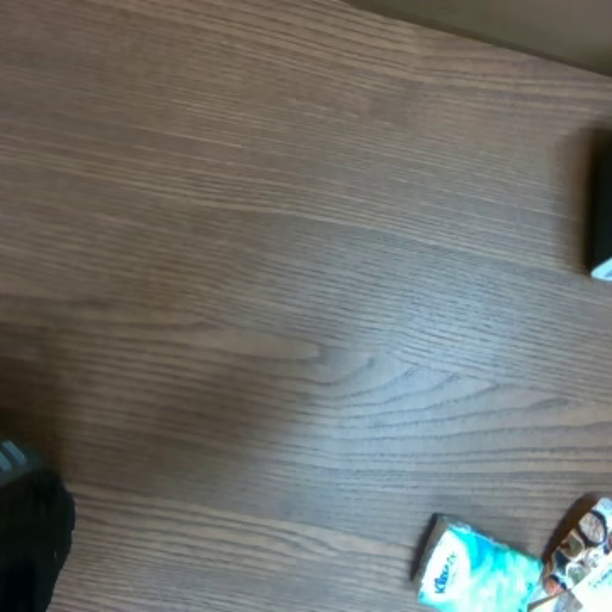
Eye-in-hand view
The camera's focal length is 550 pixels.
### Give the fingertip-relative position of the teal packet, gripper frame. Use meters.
I'd say 0.082 m to the right, 0.246 m down and 0.176 m forward.

